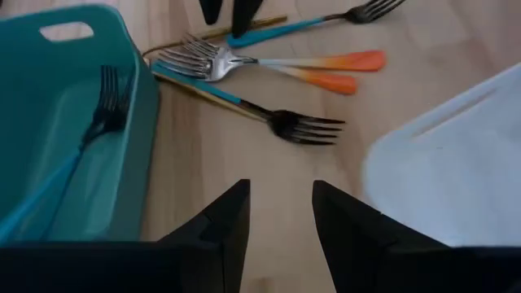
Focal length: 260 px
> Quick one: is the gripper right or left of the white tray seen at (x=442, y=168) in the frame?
left
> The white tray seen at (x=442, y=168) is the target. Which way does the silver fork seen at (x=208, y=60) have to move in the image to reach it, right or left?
right
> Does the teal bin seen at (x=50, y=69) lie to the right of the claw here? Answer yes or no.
no
